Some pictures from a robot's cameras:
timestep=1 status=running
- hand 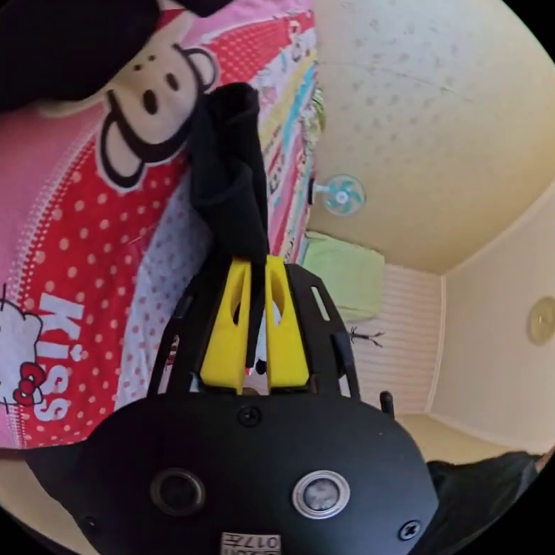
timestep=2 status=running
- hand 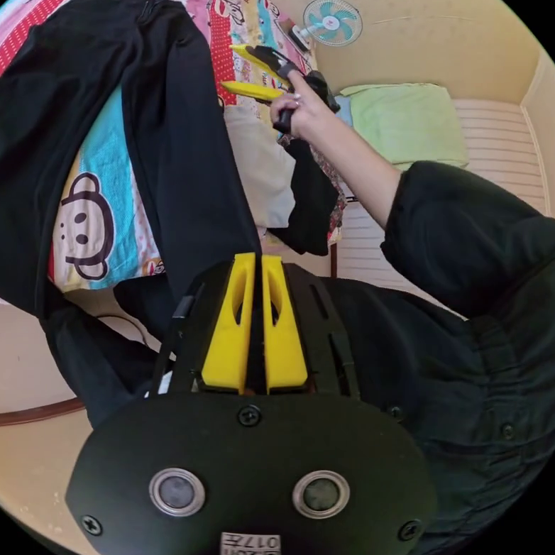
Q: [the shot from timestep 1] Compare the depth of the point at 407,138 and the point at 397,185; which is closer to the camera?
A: the point at 407,138
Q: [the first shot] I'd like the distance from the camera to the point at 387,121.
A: approx. 1.14 metres
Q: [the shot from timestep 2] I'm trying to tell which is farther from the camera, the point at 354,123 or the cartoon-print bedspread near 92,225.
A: the point at 354,123
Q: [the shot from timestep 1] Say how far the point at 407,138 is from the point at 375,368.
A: approx. 3.07 metres
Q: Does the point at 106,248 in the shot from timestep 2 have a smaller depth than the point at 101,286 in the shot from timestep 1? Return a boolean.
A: false
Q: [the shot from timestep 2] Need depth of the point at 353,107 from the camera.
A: approx. 1.65 metres
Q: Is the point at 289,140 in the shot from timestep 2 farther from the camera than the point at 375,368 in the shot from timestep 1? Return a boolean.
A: false
